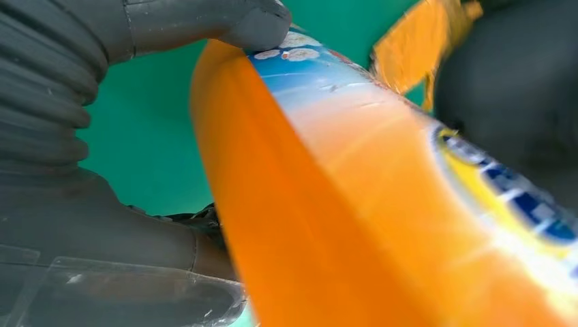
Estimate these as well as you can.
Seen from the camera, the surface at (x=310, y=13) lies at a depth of 28.4 cm.
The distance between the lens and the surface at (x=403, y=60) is 39.1 cm.
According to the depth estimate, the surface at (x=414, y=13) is 35.7 cm from the camera.
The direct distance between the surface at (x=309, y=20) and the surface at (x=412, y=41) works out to 17.1 cm.
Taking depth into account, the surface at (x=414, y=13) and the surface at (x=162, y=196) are 36.3 cm apart.
